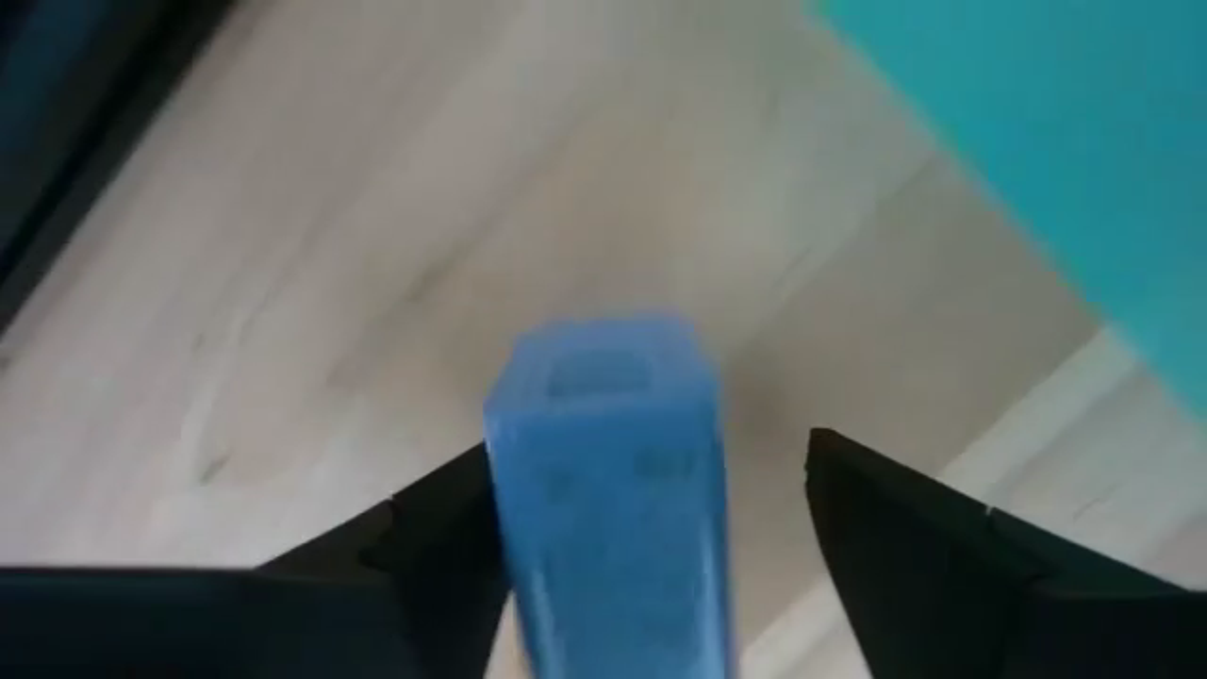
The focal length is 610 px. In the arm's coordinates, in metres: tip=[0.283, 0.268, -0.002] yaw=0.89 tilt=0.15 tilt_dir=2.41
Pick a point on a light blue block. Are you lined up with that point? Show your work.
Light blue block: at (600, 404)
Where the gripper would land: (665, 452)
Gap right in the picture ≈ -0.012 m
Gap up in the picture ≈ 0.019 m
Picture right, in the arm's axes = (cos(yaw), sin(yaw)) = (cos(0.89), sin(0.89)) = (0.629, 0.777)
Picture up, in the arm's axes = (-sin(yaw), cos(yaw)) = (-0.777, 0.629)
Move = gap right · picture right + gap up · picture up = -0.012 · (0.629, 0.777) + 0.019 · (-0.777, 0.629) = (-0.022, 0.003) m
Target = tip + move = (0.283, 0.268) + (-0.022, 0.003) = (0.261, 0.271) m
Length of the move = √((-0.022)² + 0.003²) = 0.022 m
Lined up (within 0.02 m)? 0.022 ≥ 0.02, so no
